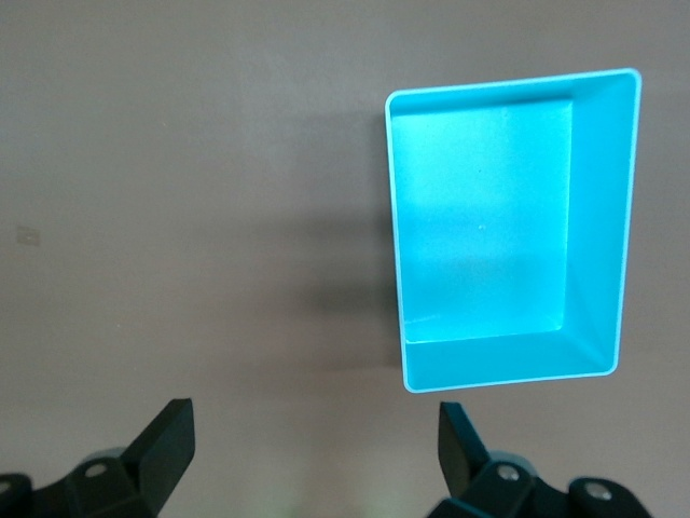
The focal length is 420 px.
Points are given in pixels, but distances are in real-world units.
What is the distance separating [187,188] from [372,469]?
47.3 centimetres

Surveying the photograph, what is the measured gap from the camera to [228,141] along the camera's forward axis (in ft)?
1.620

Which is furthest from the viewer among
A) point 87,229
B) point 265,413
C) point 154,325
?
point 265,413

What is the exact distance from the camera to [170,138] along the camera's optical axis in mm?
493

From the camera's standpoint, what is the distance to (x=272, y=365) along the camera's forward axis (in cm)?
56.9

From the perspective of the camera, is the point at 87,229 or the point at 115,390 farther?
the point at 115,390

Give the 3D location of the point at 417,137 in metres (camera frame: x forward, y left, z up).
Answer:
(0.493, -0.083, 0.146)

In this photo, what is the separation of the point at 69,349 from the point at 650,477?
86.0cm

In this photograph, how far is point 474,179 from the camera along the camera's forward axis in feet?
1.662

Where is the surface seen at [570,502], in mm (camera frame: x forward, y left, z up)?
(96, -52, -56)

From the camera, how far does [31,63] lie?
0.470 meters

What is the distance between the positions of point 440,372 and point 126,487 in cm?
42.9

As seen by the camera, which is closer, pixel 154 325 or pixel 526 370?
pixel 526 370

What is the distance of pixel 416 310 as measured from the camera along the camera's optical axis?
549mm

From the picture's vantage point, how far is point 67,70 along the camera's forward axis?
47.2 cm

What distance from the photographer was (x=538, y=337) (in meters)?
0.547

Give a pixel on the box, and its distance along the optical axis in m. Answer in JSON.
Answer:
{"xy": [508, 221], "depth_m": 0.520}

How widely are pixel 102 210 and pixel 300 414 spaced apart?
0.374m
